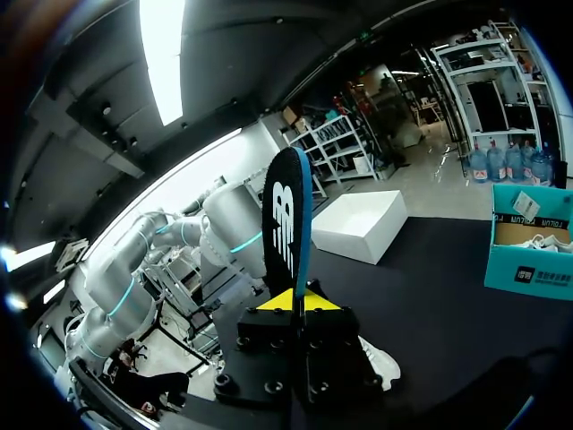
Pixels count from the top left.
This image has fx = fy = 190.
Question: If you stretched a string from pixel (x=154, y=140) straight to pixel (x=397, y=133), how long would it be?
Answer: I get 619.4 cm.

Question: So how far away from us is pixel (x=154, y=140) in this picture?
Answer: Close to 319.3 cm.

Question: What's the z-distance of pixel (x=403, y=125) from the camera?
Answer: Looks like 407.9 cm.

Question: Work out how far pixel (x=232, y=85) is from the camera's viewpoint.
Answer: Depth: 329.3 cm.

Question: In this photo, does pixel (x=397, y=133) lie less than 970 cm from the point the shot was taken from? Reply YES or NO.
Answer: YES

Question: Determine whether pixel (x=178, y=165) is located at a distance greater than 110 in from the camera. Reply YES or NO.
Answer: YES

